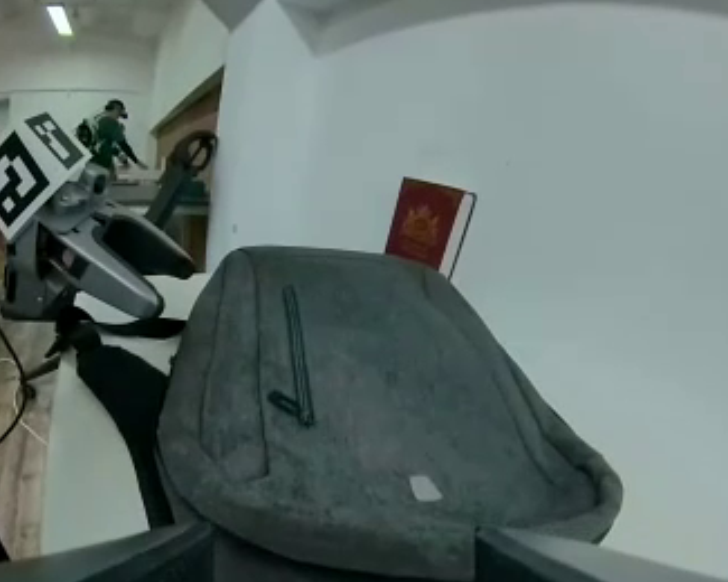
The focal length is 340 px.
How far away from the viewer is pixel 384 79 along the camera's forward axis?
77.7 cm

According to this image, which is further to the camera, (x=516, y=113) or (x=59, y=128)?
(x=516, y=113)

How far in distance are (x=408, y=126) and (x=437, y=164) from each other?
130 mm

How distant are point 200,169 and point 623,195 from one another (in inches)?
54.47

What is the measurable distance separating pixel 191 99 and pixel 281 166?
1.743m

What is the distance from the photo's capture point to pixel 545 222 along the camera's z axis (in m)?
0.502

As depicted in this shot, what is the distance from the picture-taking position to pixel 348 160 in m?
0.904

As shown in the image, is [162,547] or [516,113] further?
[516,113]

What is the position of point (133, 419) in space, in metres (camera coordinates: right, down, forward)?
(-0.177, 0.093, 0.211)

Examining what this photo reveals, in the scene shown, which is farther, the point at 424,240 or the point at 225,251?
the point at 225,251

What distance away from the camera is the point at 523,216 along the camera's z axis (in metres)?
0.533

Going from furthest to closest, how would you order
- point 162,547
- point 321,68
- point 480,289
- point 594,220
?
point 321,68 → point 480,289 → point 594,220 → point 162,547

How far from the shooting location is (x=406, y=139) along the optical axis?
0.733 m

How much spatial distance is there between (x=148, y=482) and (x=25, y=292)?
0.206 m

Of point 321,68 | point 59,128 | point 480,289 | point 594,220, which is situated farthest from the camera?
point 321,68

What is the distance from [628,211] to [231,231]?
1.054 meters

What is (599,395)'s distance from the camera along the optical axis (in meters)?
0.427

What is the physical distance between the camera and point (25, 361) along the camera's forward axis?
118.7 cm

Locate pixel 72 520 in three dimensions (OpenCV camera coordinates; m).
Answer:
(-0.175, 0.130, 0.129)

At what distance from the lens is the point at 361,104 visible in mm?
848

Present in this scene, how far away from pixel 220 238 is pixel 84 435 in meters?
1.109

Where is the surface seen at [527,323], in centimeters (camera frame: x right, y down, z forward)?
(26.6, 4.6, 52.7)

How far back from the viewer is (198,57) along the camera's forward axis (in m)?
1.830
